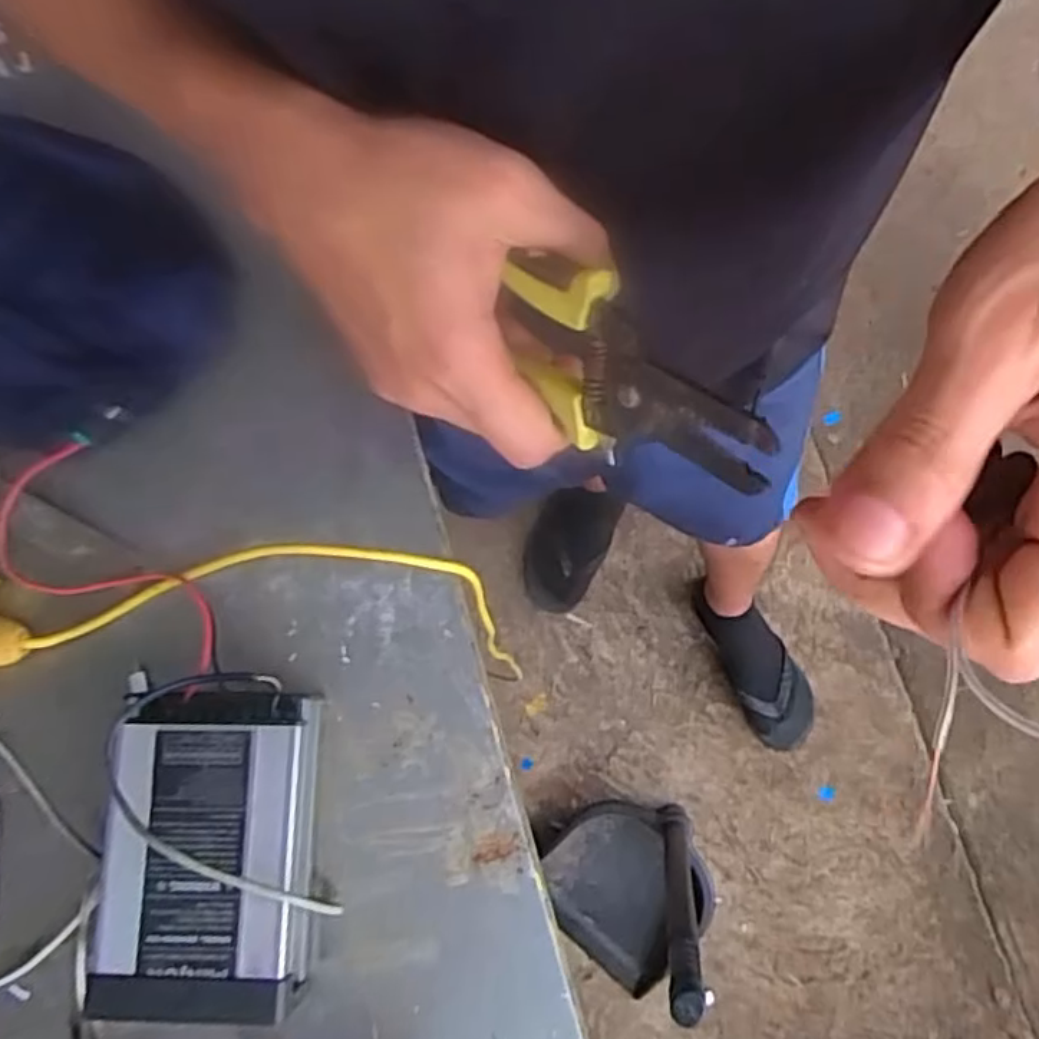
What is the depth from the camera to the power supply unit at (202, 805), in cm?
50.8
